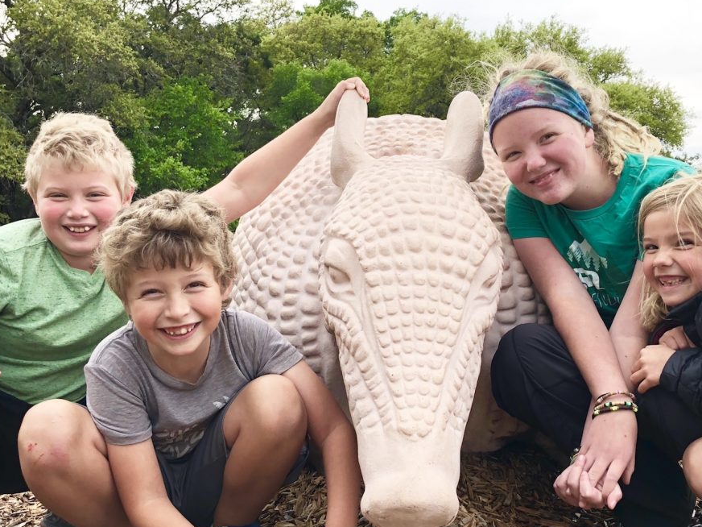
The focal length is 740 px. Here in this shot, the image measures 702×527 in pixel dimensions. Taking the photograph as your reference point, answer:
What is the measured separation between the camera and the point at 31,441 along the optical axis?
250 cm

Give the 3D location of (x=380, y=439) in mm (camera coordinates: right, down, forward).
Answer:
(84, 496, 2072)

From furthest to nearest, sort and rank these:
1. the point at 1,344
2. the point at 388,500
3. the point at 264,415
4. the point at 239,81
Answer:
the point at 239,81
the point at 1,344
the point at 264,415
the point at 388,500

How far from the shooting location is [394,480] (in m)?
1.98

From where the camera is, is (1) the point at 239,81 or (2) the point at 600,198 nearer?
(2) the point at 600,198

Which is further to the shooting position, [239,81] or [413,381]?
[239,81]

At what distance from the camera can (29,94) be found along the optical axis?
22582 millimetres

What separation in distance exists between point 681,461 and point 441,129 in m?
1.81

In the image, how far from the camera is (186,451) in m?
2.70

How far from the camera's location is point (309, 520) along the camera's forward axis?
9.62ft

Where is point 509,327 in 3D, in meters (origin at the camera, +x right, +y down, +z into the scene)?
(0.64, 0.26, 2.93)

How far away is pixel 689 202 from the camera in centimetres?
242

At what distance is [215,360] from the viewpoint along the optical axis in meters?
2.64

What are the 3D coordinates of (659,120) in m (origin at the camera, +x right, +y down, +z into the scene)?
(10.19, -4.73, 23.93)

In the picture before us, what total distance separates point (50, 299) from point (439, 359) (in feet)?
5.80

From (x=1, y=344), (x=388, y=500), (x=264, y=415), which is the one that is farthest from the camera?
(x=1, y=344)

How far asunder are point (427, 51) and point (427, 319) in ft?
71.7

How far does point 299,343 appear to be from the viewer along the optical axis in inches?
111

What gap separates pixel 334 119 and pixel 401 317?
5.13 feet

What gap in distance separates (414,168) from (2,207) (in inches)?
896

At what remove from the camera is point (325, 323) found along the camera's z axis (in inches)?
104

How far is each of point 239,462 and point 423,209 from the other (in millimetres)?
1073
